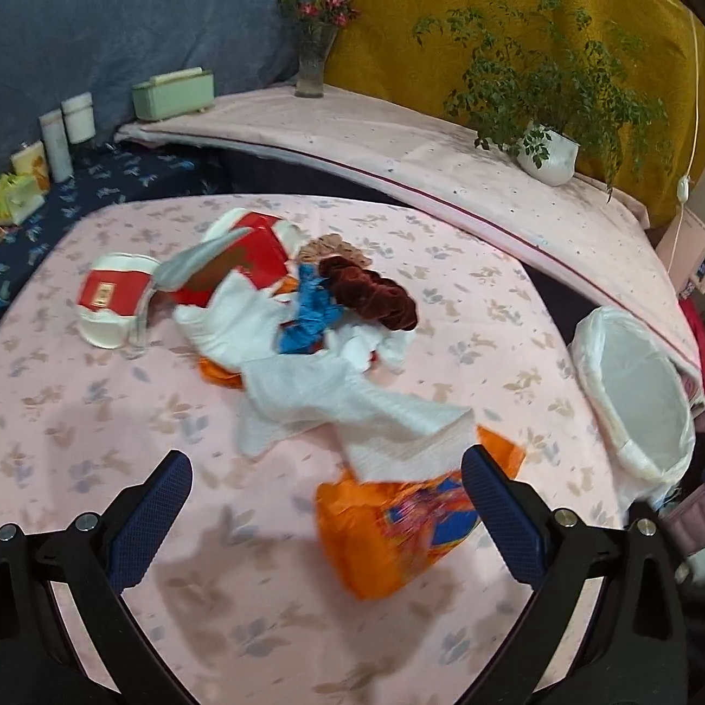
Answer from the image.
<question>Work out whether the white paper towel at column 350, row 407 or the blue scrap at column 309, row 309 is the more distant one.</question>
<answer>The blue scrap</answer>
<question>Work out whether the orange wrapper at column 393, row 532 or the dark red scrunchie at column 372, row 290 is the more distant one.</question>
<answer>The dark red scrunchie</answer>
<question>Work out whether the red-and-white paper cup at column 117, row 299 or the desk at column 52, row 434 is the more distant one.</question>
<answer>The red-and-white paper cup</answer>
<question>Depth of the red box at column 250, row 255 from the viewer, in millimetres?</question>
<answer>Approximately 234 mm</answer>
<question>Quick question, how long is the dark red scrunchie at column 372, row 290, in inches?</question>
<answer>Approximately 3.3 in</answer>
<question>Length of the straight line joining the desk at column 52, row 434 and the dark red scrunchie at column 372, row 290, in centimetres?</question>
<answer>Approximately 27.7 cm</answer>
